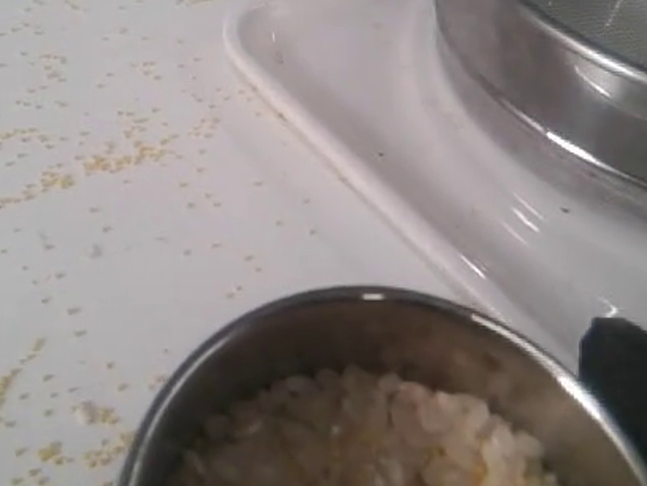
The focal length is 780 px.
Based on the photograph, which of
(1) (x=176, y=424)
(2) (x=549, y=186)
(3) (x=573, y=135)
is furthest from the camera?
(2) (x=549, y=186)

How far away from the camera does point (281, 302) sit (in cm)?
11.6

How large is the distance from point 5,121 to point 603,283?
0.183 m

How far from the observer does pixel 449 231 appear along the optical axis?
0.762 ft

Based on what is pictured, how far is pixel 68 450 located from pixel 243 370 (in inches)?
2.98

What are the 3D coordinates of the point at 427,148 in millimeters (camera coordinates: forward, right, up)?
(253, 33, 30)

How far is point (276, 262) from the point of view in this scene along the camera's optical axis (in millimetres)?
217

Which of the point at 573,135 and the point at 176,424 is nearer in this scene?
the point at 176,424

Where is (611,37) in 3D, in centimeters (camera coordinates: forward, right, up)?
(30.3, 11.0, 7.9)

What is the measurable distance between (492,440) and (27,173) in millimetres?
157

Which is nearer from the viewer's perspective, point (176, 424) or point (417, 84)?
point (176, 424)

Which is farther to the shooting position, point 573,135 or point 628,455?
point 573,135

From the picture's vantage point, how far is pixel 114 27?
274 mm

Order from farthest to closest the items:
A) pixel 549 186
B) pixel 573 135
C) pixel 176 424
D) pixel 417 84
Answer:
pixel 417 84 → pixel 549 186 → pixel 573 135 → pixel 176 424

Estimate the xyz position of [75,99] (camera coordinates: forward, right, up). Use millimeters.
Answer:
(247, -81, 47)

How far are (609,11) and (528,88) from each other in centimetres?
11.2

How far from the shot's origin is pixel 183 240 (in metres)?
0.216

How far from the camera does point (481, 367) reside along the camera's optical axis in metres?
0.124

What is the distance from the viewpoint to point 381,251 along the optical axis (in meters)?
0.225

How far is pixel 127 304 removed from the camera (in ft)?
0.657

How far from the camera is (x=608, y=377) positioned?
0.375 ft

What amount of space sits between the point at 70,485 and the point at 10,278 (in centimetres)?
5.8

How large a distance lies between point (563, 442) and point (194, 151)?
0.500 feet
